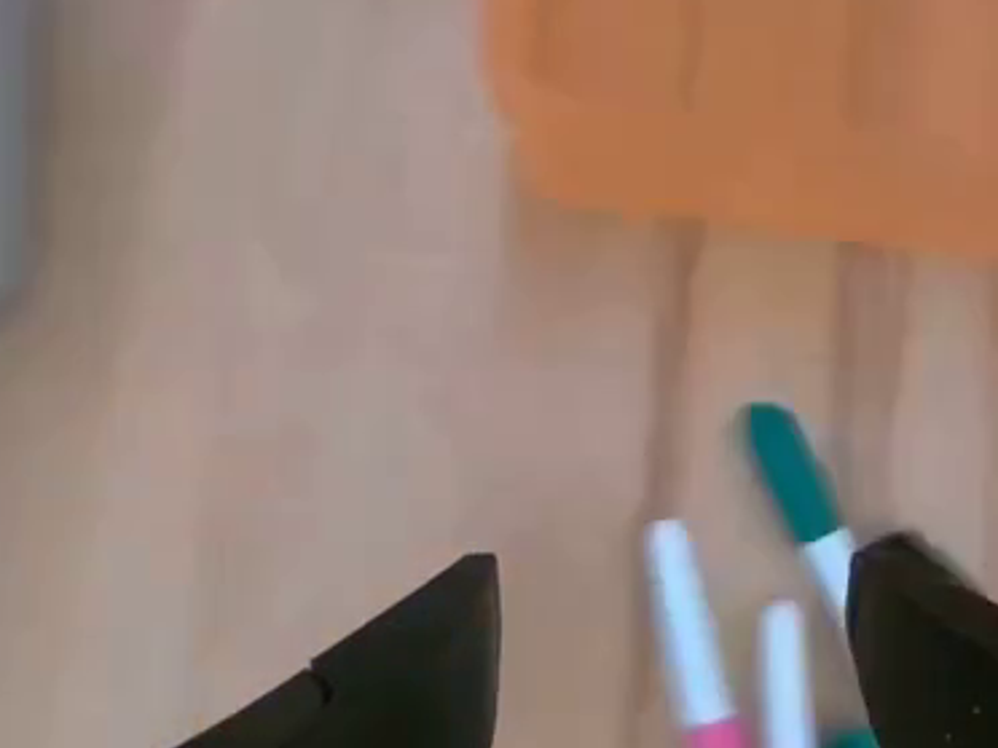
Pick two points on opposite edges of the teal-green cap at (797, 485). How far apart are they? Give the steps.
Real span ≈ 3.8 cm
Edges: (754, 403), (823, 534)
Span in pixels = sqrt((823 - 754)^2 + (534 - 403)^2) = 148 px
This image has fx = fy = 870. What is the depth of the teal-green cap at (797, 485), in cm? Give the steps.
Distance from the camera = focal length * real span / span in pixels = 870 * 3.8 / 148 = 22.3 cm
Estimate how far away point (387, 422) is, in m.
0.224
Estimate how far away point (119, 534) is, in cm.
21.3
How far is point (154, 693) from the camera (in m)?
0.207
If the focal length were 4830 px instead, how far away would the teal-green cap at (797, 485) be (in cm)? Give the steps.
Distance from the camera = focal length * real span / span in pixels = 4830 * 3.8 / 148 = 124.0 cm
